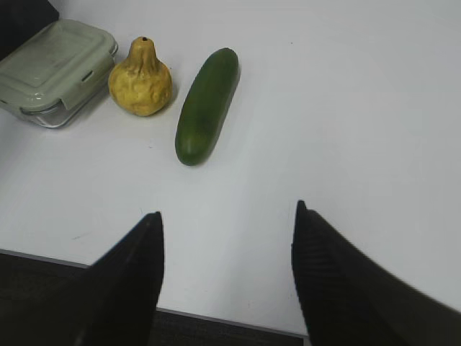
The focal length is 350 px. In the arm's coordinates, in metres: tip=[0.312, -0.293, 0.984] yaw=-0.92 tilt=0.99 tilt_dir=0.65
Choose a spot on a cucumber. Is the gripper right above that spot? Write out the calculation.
Cucumber: at (207, 106)
Spot straight below the gripper: (222, 327)
Gap right in the picture ≈ -0.018 m
Gap up in the picture ≈ 0.222 m
Picture right, in the arm's axes = (cos(yaw), sin(yaw)) = (cos(-0.92), sin(-0.92)) = (0.606, -0.796)
Picture up, in the arm's axes = (-sin(yaw), cos(yaw)) = (0.796, 0.606)
Move = gap right × picture right + gap up × picture up = -0.018 × (0.606, -0.796) + 0.222 × (0.796, 0.606) = (0.166, 0.149) m
New position = tip + move = (0.312, -0.293) + (0.166, 0.149) = (0.478, -0.144) m
Length of the move = √(0.166² + 0.149²) = 0.223 m
Lined up (within 0.02 m)? 0.223 ≥ 0.02, so no
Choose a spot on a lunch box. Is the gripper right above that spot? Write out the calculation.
Lunch box: at (54, 70)
Spot straight below the gripper: (222, 327)
Gap right in the picture ≈ -0.188 m
Gap up in the picture ≈ 0.258 m
Picture right, in the arm's axes = (cos(yaw), sin(yaw)) = (cos(-0.92), sin(-0.92)) = (0.606, -0.796)
Picture up, in the arm's axes = (-sin(yaw), cos(yaw)) = (0.796, 0.606)
Move = gap right × picture right + gap up × picture up = -0.188 × (0.606, -0.796) + 0.258 × (0.796, 0.606) = (0.091, 0.306) m
New position = tip + move = (0.312, -0.293) + (0.091, 0.306) = (0.403, 0.013) m
Length of the move = √(0.091² + 0.306²) = 0.319 m
Lined up (within 0.02 m)? 0.319 ≥ 0.02, so no
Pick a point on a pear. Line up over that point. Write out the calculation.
Pear: at (140, 78)
Spot straight below the gripper: (222, 327)
Gap right in the picture ≈ -0.092 m
Gap up in the picture ≈ 0.247 m
Picture right, in the arm's axes = (cos(yaw), sin(yaw)) = (cos(-0.92), sin(-0.92)) = (0.606, -0.796)
Picture up, in the arm's axes = (-sin(yaw), cos(yaw)) = (0.796, 0.606)
Move = gap right × picture right + gap up × picture up = -0.092 × (0.606, -0.796) + 0.247 × (0.796, 0.606) = (0.141, 0.223) m
New position = tip + move = (0.312, -0.293) + (0.141, 0.223) = (0.453, -0.070) m
Length of the move = √(0.141² + 0.223²) = 0.264 m
Lined up before moving (within 0.02 m)? 0.264 ≥ 0.02, so no
